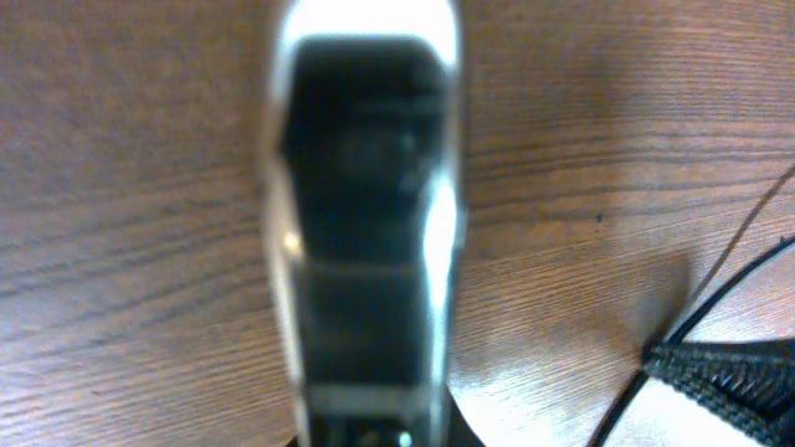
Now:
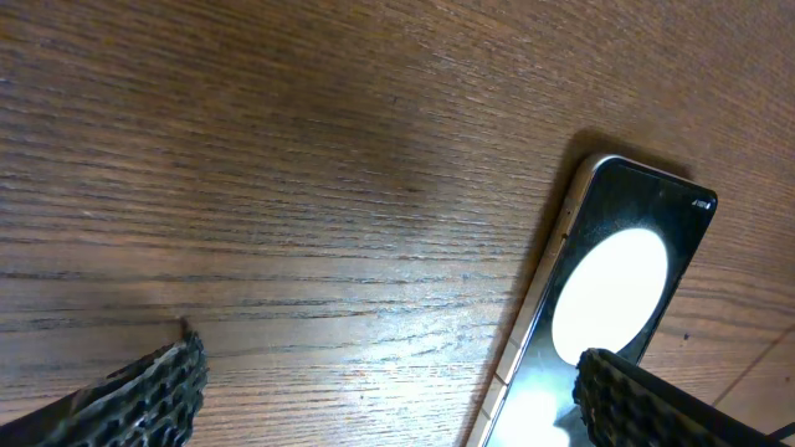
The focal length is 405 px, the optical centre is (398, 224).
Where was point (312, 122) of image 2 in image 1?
out of view
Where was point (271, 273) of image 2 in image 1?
out of view
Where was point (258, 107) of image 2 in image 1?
out of view
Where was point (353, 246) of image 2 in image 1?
out of view
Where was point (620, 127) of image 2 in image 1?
out of view
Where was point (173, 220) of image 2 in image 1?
out of view
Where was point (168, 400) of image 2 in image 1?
on the gripper
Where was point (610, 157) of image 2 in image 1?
out of view
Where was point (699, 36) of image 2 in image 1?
out of view
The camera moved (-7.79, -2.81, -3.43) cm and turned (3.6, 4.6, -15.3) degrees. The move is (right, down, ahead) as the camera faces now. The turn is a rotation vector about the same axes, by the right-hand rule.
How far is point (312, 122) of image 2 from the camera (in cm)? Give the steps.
Match in image 1: out of view, so can't triangulate
Depth ≈ 9.1 cm
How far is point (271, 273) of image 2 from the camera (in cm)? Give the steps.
Match in image 1: out of view, so can't triangulate
Depth ≈ 9.8 cm
